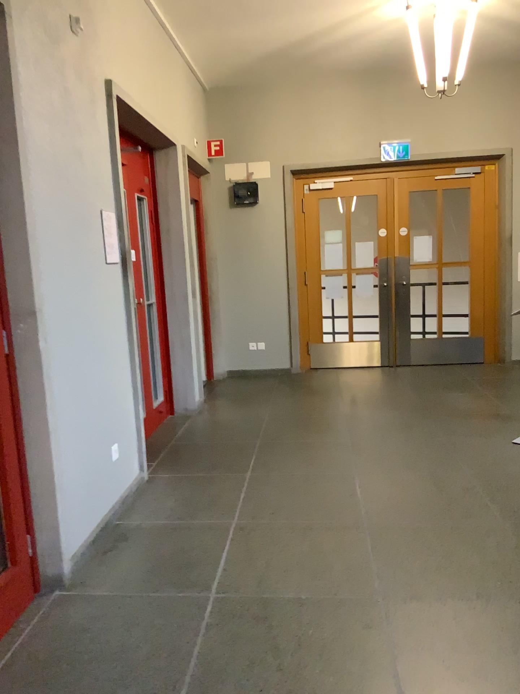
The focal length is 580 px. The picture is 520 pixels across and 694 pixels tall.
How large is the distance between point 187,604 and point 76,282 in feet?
5.15

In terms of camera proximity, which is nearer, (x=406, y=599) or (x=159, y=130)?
(x=406, y=599)

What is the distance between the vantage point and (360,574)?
8.27ft

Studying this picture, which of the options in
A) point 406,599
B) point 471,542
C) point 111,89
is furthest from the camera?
point 111,89

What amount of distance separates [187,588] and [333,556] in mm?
694

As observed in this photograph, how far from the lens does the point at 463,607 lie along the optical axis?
2256 mm

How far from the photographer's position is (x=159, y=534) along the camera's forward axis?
9.75 ft

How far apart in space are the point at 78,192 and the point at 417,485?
8.24 feet

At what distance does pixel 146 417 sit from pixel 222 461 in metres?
0.91

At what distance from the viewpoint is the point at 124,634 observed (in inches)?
85.5

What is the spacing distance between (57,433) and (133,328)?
144 cm

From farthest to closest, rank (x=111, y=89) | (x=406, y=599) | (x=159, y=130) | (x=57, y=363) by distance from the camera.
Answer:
1. (x=159, y=130)
2. (x=111, y=89)
3. (x=57, y=363)
4. (x=406, y=599)

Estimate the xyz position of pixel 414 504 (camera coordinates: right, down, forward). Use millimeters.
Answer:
(861, 912, 3189)

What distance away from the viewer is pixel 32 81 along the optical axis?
2.44 metres

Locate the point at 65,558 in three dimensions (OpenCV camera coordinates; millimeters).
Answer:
(-865, 977, 2570)

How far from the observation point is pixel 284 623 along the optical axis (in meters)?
2.20

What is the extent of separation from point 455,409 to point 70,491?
3400 mm

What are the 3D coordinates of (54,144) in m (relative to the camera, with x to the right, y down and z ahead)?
(-0.93, -0.89, 2.63)

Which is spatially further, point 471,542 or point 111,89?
point 111,89

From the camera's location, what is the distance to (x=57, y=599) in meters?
2.43

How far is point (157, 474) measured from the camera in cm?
379

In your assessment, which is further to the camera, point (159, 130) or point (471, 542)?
point (159, 130)

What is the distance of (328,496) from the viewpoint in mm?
3348
